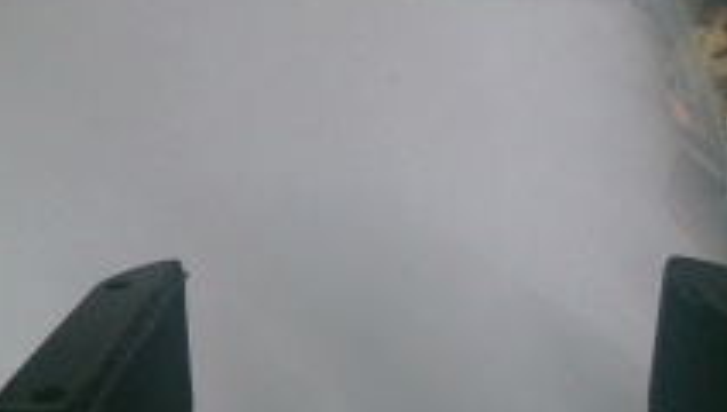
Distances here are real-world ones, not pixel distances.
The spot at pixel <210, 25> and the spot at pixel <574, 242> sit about 0.119 m from each other.
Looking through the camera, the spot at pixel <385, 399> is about 0.144 m away.
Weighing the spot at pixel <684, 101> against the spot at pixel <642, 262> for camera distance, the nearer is the spot at pixel <642, 262>.
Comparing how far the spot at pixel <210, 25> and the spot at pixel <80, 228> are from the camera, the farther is the spot at pixel <210, 25>.
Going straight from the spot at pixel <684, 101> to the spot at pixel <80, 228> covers 0.153 m.
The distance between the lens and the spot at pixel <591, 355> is 0.150 m.
